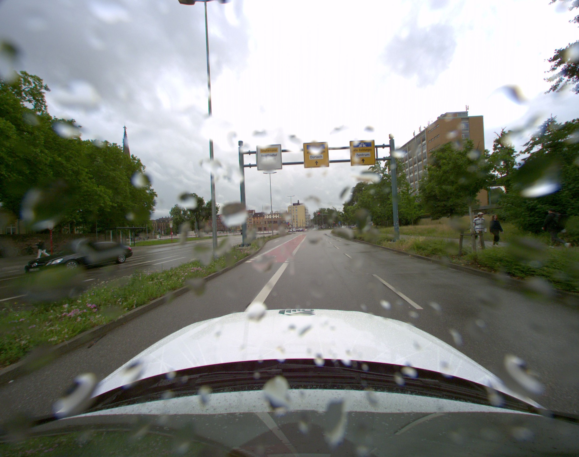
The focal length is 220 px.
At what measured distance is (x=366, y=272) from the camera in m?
7.25

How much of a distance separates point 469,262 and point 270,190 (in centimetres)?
3626

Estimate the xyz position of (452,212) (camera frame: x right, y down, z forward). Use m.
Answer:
(20.26, -1.83, 27.57)

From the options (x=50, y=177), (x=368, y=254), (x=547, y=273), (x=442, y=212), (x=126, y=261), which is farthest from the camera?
(x=442, y=212)

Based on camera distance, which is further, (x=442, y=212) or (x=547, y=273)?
(x=442, y=212)

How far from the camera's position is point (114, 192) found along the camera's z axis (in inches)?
1149

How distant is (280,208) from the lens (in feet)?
212

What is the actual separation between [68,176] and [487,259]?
107 ft

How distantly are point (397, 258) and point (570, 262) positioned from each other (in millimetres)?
5717

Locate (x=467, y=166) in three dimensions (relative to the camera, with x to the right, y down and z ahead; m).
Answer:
(6.39, -2.19, 7.95)

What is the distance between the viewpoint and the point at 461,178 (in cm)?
787

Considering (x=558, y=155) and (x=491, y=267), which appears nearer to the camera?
(x=491, y=267)

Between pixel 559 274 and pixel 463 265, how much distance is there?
9.64ft

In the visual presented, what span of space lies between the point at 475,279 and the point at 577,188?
1367 cm

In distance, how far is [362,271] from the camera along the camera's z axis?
7.33 m

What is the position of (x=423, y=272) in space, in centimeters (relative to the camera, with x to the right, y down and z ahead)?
(419, 143, 695)

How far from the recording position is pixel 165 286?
16.9 ft

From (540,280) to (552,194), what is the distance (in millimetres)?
13729

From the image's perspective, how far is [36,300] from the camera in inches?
182

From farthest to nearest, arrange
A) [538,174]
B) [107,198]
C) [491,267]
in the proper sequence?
[107,198] > [538,174] > [491,267]

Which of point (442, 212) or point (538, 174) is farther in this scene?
point (442, 212)

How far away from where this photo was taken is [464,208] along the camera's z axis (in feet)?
81.1

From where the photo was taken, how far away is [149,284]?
5.20 metres
